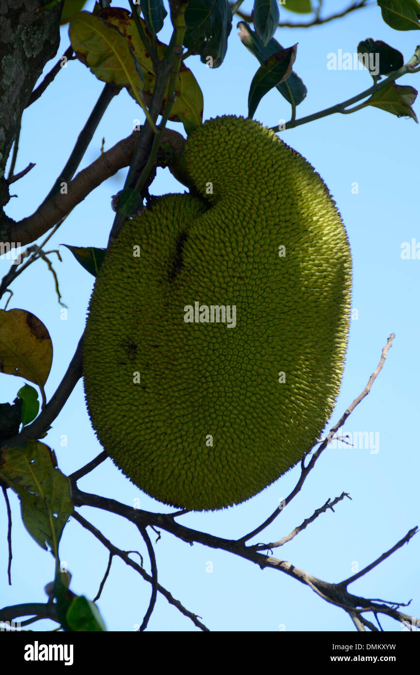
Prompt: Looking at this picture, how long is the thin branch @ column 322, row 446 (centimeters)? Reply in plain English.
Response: The longest side of the thin branch @ column 322, row 446 is approximately 29.6 cm.

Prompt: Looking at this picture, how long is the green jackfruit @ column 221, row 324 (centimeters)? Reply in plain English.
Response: The longest side of the green jackfruit @ column 221, row 324 is approximately 42.1 cm.

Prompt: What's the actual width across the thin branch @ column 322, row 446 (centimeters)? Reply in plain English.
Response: The breadth of the thin branch @ column 322, row 446 is about 1.2 cm.

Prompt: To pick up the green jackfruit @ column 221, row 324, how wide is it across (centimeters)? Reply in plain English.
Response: The physical width of the green jackfruit @ column 221, row 324 comes out to 28.2 cm.

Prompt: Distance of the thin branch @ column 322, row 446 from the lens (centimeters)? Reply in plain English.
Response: The thin branch @ column 322, row 446 lies at roughly 107.8 cm from the camera.

